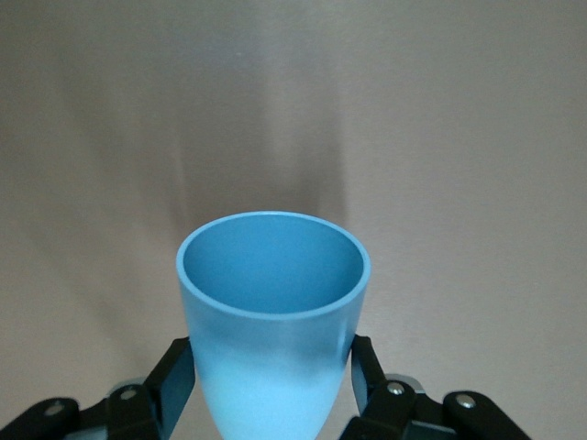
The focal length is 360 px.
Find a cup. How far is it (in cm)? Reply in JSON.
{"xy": [273, 280], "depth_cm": 18.8}
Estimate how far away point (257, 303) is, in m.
0.192
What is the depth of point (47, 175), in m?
0.202
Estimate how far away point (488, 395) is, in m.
0.229
